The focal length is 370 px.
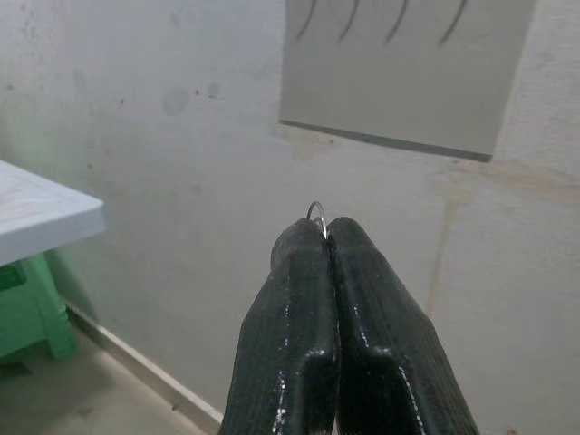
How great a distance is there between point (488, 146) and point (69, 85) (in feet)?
3.032

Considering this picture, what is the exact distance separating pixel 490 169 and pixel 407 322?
0.412 m

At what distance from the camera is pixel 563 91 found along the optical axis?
358mm

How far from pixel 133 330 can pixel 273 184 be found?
70.7 cm

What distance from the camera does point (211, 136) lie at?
66.4 centimetres

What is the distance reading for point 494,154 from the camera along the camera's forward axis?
407 millimetres

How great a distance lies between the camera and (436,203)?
0.459 metres

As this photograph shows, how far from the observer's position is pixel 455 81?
40.6cm

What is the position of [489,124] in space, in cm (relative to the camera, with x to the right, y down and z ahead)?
(21.7, -9.6, 40.0)

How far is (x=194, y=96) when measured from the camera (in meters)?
0.660

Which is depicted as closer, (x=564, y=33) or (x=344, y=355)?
(x=344, y=355)

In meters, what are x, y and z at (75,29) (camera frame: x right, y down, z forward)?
(-0.478, -0.411, 0.829)

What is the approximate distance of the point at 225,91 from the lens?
0.614m

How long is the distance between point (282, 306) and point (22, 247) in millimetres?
525

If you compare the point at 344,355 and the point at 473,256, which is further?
the point at 473,256

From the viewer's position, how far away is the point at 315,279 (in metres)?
0.069

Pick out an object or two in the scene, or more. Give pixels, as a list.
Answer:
- thin silver key ring [315, 213]
